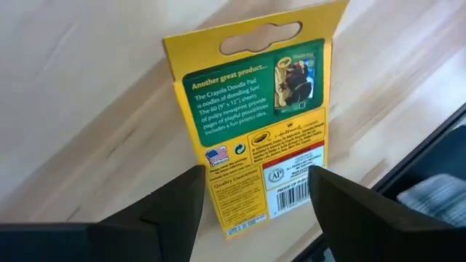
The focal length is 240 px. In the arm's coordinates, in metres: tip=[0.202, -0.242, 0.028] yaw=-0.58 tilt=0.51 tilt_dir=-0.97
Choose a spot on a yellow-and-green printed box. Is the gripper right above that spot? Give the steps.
Yellow-and-green printed box: pixel (250, 124)
Going straight down, the gripper lands at: (248, 165)
Gap right in the picture ≈ 0.001 m
Gap up in the picture ≈ 0.021 m
Picture right, in the arm's axes = (cos(yaw), sin(yaw)) = (cos(-0.58), sin(-0.58)) = (0.836, -0.548)
Picture up, in the arm's axes = (-sin(yaw), cos(yaw)) = (0.548, 0.836)
Move = gap right * picture right + gap up * picture up = 0.001 * (0.836, -0.548) + 0.021 * (0.548, 0.836) = (0.012, 0.017) m
Goal = tip + move = (0.202, -0.242) + (0.012, 0.017) = (0.214, -0.225) m
Length of the move = sqrt(0.012^2 + 0.017^2) = 0.021 m
Lined up (within 0.02 m)? 0.021 >= 0.02, so no
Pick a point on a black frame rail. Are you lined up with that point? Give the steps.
Black frame rail: pixel (416, 155)
Going straight down, the gripper lands at: (248, 165)
Gap right in the picture ≈ 0.167 m
Gap up in the picture ≈ -0.049 m, after correcting for the viewing angle (in raw pixels, the point is above the landing spot)
Picture right, in the arm's axes = (cos(yaw), sin(yaw)) = (cos(-0.58), sin(-0.58)) = (0.836, -0.548)
Picture up, in the arm's axes = (-sin(yaw), cos(yaw)) = (0.548, 0.836)
Move = gap right * picture right + gap up * picture up = 0.167 * (0.836, -0.548) + (-0.049) * (0.548, 0.836) = (0.113, -0.132) m
Goal = tip + move = (0.202, -0.242) + (0.113, -0.132) = (0.315, -0.374) m
Length of the move = sqrt(0.113^2 + (-0.132)^2) = 0.174 m
Lined up (within 0.02 m)? 0.174 >= 0.02, so no
